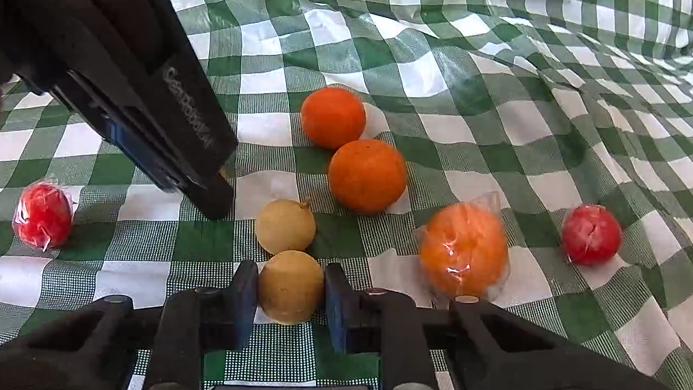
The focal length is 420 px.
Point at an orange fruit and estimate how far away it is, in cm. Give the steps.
Location: (368, 172)
Endpoints: (328, 176), (406, 176)
Apparent span = 406 - 328 = 78 px
Real span ≈ 3.7 cm
Depth = focal length × real span / apparent span = 420 × 3.7 / 78 = 19.9 cm
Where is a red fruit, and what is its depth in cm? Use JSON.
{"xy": [590, 233], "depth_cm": 16.0}
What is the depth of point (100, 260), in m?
0.170
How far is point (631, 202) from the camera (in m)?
0.181
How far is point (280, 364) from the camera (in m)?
0.136
